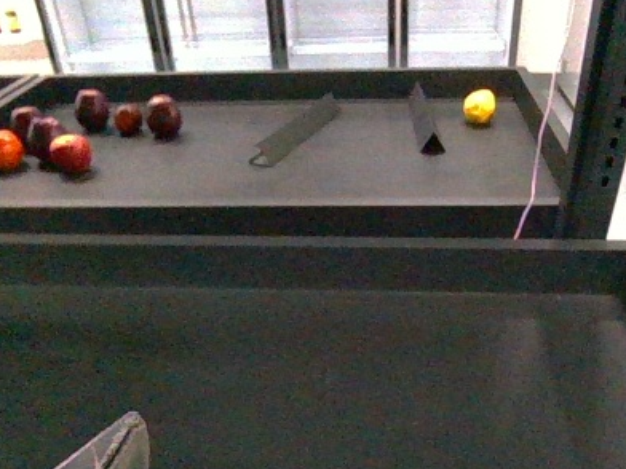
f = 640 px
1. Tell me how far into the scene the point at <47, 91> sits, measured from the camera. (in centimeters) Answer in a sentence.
Looking through the camera, the point at <47, 91> is about 157.2 centimeters away.
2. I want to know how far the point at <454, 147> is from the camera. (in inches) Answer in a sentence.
The point at <454, 147> is at a depth of 48.9 inches.
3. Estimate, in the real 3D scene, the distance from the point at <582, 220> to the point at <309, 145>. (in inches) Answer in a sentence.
A string stretched from the point at <582, 220> to the point at <309, 145> would measure 23.9 inches.
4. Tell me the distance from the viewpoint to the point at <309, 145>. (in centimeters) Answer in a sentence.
The estimated depth of the point at <309, 145> from the camera is 128.8 centimeters.
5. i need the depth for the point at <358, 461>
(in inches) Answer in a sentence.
The depth of the point at <358, 461> is 23.4 inches.
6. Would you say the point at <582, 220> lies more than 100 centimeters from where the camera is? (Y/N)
N
